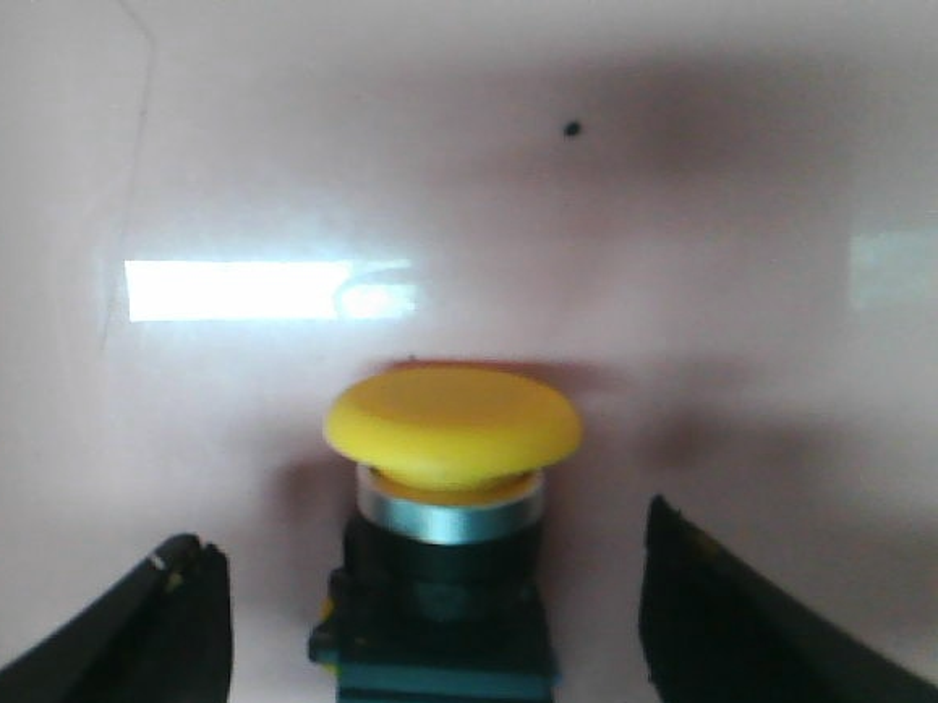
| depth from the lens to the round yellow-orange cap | 11.2 cm |
